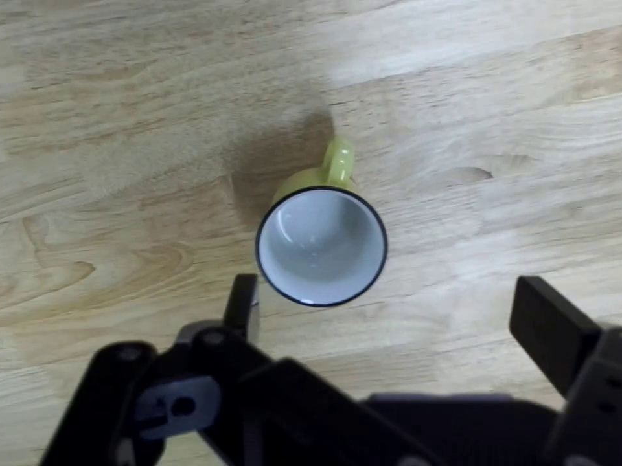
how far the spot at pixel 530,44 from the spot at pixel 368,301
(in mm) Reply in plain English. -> The segment joining the spot at pixel 530,44 and the spot at pixel 368,301 has a length of 257 millimetres.
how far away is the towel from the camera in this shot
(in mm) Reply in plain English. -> I can't see the towel here.
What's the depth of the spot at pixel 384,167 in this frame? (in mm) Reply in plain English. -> The camera sees the spot at pixel 384,167 at a depth of 413 millimetres.
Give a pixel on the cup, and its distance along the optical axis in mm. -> 322,246, 423 millimetres
